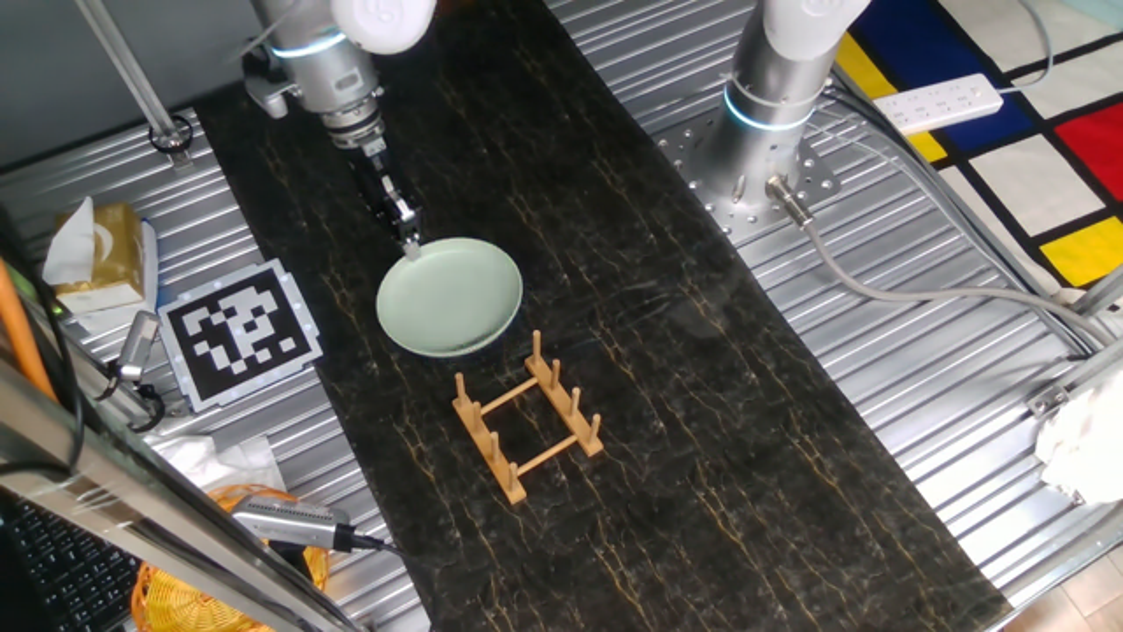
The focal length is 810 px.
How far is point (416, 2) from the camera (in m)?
0.766
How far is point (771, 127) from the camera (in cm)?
107.3
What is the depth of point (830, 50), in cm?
96.5
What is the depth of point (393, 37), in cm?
78.3
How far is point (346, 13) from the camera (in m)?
0.765
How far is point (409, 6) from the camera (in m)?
0.766
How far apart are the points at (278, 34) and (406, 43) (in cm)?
18.6
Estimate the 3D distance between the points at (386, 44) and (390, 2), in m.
0.042
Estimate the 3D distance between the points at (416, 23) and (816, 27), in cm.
45.4
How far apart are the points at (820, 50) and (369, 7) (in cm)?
52.5
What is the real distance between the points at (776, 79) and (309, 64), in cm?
55.7
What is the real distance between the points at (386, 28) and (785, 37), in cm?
46.1
